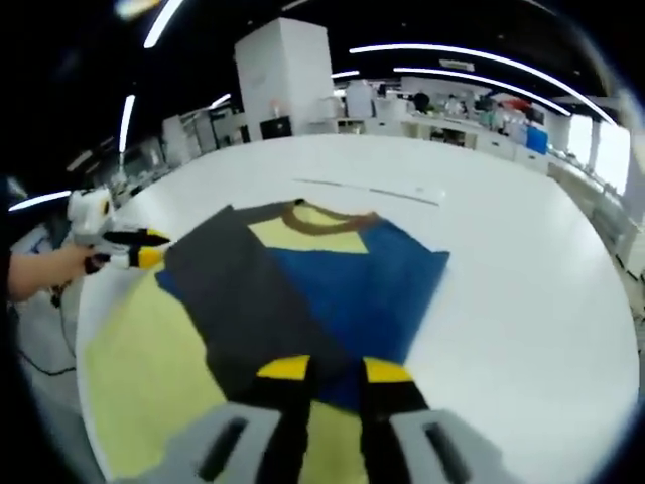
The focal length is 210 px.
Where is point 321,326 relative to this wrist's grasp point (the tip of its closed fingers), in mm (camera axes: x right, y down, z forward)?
(-18, -6, 23)

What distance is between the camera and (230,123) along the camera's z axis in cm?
445.6

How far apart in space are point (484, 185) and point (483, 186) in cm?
1.0

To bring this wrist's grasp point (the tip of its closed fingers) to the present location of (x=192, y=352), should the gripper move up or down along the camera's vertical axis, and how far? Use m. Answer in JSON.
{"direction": "down", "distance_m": 0.024}

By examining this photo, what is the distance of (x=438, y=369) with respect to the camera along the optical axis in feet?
0.382

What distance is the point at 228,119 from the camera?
14.548ft

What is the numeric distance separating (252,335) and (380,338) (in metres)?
0.096

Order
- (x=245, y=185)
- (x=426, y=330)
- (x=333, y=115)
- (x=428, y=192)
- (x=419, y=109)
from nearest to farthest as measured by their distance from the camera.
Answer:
(x=426, y=330)
(x=428, y=192)
(x=245, y=185)
(x=333, y=115)
(x=419, y=109)

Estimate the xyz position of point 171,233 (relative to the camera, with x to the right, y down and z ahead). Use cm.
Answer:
(-31.0, -5.1, 32.5)

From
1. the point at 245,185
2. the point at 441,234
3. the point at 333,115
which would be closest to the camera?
the point at 441,234

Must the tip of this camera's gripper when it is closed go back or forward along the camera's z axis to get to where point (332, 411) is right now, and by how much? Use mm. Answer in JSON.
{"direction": "back", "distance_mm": 22}

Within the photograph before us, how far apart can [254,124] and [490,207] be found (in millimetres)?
3251

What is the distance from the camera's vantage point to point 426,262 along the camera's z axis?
179mm

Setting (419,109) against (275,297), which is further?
(419,109)

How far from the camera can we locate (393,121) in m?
1.778

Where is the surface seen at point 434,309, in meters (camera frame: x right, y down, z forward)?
(0.084, 0.040, 0.154)

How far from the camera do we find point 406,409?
62 millimetres

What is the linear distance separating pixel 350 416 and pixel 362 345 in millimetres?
49

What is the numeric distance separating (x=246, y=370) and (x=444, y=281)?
0.180m

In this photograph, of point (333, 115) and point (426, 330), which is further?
point (333, 115)

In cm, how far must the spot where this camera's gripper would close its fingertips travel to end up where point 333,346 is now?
1.4

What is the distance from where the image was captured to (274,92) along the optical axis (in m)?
2.054

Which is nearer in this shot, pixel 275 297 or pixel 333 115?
pixel 275 297

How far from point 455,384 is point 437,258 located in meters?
0.112

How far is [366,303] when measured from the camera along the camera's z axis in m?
0.160

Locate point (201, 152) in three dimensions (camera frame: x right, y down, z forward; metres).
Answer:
(-3.737, -3.065, 4.668)

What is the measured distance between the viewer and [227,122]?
4.496 m
